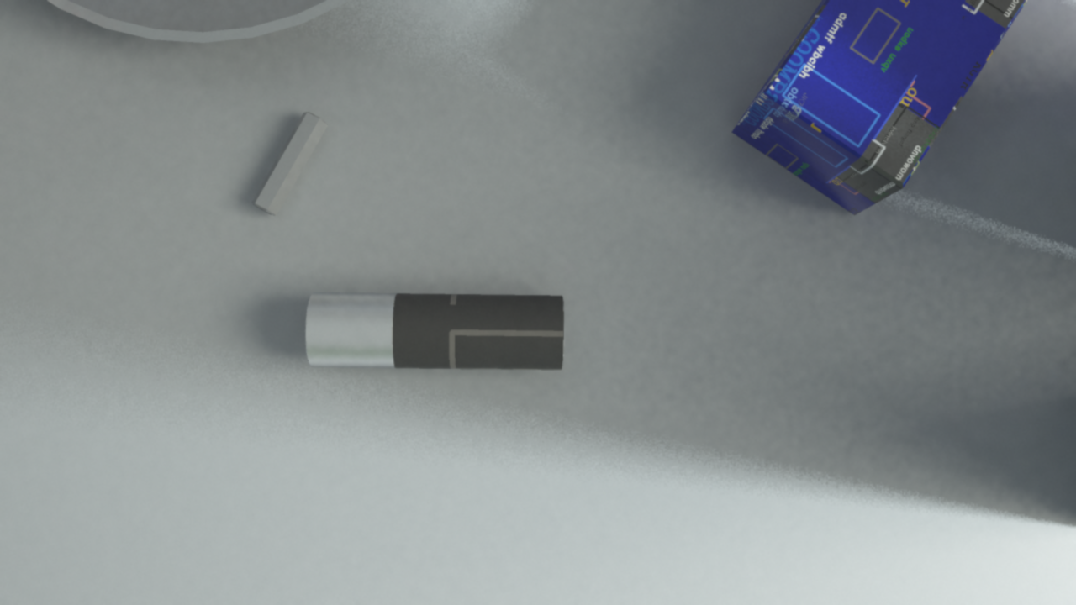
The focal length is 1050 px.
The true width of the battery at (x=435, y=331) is 2 centimeters.
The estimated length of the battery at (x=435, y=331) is 7 centimeters.
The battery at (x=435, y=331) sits 28 centimeters from the camera.
